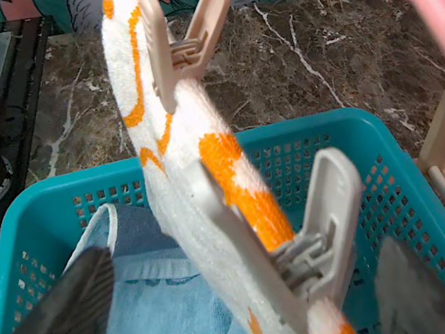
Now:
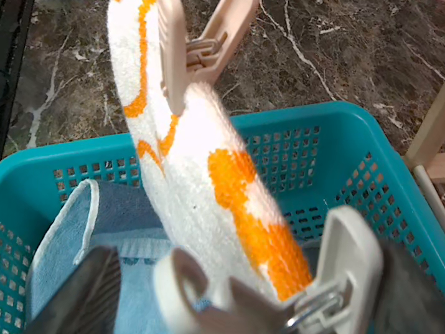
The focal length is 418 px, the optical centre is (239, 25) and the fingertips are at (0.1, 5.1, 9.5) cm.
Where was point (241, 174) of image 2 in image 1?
[228, 153]
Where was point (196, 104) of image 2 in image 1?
[186, 99]
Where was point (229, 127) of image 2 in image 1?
[215, 115]
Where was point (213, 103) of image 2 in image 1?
[200, 95]
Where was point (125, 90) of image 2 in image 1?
[124, 101]
